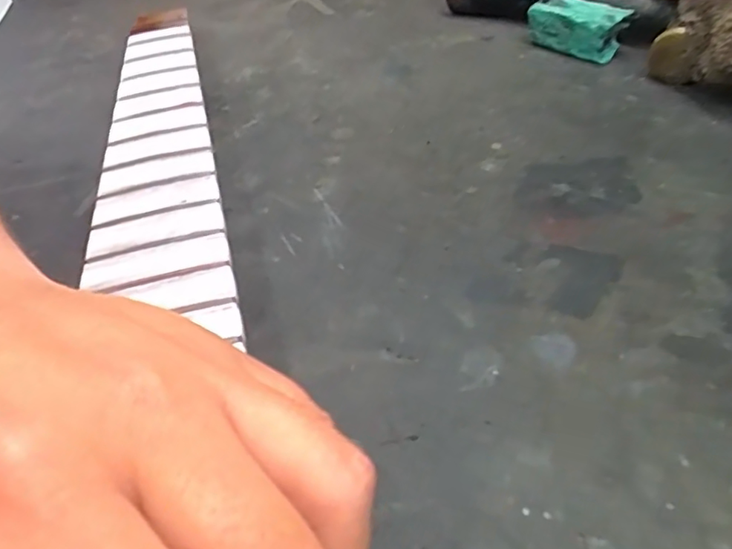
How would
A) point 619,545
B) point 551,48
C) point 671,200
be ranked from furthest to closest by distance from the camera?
point 551,48 → point 671,200 → point 619,545

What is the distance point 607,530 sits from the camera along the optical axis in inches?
5.49

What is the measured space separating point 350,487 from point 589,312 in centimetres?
12.8

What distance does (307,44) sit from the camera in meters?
0.423

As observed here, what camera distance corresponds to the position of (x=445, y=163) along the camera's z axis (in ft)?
0.917

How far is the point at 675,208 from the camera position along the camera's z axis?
0.234m

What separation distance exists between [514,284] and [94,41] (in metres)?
0.437

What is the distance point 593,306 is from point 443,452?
8.1 cm

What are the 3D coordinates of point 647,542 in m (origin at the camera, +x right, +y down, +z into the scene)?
(0.069, 0.066, 0.137)

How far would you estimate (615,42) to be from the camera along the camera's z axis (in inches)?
13.88

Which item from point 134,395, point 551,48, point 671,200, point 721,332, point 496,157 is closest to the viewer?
point 134,395

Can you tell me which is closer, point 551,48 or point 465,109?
point 465,109

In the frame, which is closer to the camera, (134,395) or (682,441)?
(134,395)

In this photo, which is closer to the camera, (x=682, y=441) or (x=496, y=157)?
(x=682, y=441)

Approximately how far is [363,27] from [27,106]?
0.844 ft

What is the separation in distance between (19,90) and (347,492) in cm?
43.1

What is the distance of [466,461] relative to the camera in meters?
0.156

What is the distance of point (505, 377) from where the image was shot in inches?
7.00

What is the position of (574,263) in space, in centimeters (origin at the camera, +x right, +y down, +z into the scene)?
(8.1, -0.4, 21.7)

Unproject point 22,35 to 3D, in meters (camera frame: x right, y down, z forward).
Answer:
(-0.309, -0.216, 0.488)

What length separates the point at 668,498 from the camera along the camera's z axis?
0.144 meters

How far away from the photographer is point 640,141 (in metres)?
0.277
